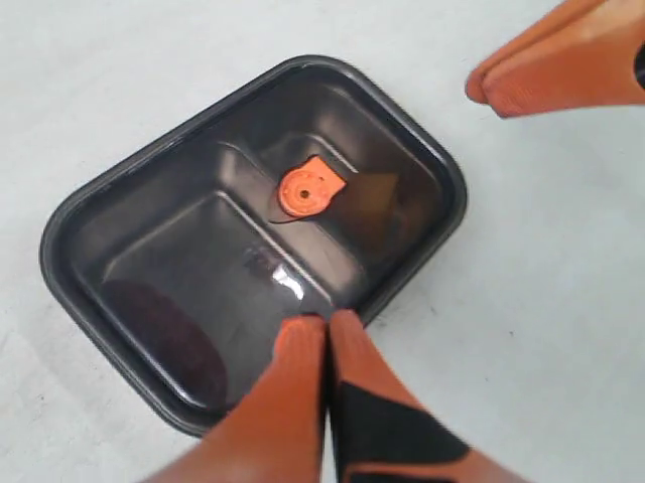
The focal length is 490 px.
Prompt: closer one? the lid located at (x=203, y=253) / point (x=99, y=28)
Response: the lid located at (x=203, y=253)

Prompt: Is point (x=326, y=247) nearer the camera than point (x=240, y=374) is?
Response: no

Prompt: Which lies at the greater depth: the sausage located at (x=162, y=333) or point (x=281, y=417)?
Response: the sausage located at (x=162, y=333)

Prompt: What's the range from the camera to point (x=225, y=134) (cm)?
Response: around 32.5 centimeters

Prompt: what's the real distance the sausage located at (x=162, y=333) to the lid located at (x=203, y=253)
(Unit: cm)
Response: around 5.5 centimeters

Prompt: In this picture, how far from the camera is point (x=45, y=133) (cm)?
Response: around 32.8 centimeters

